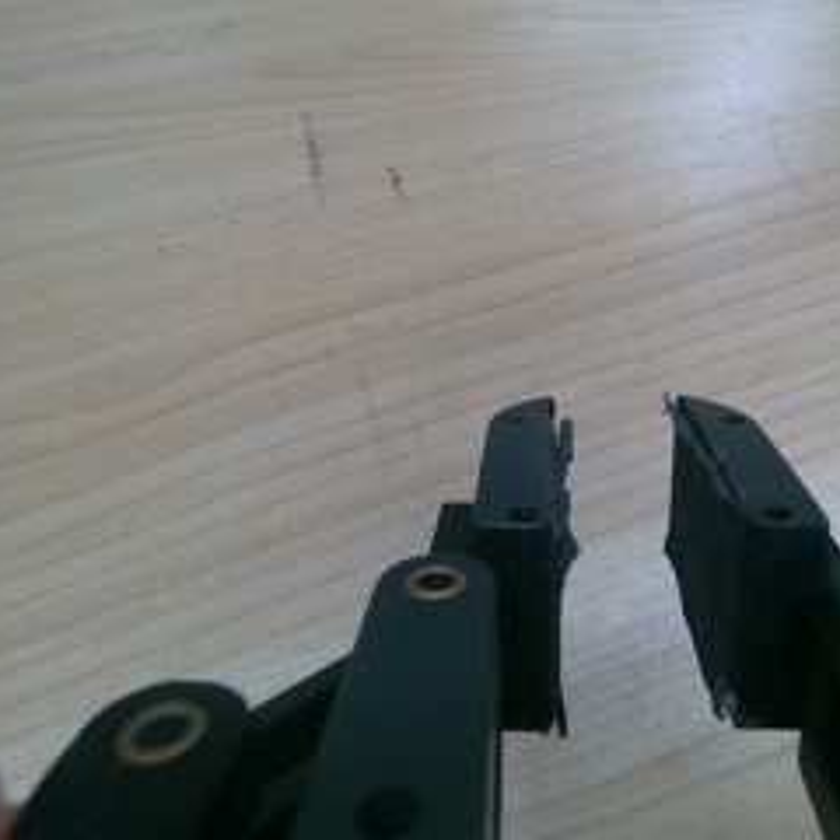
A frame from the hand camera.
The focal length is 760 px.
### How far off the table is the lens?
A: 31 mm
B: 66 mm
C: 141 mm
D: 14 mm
C: 141 mm

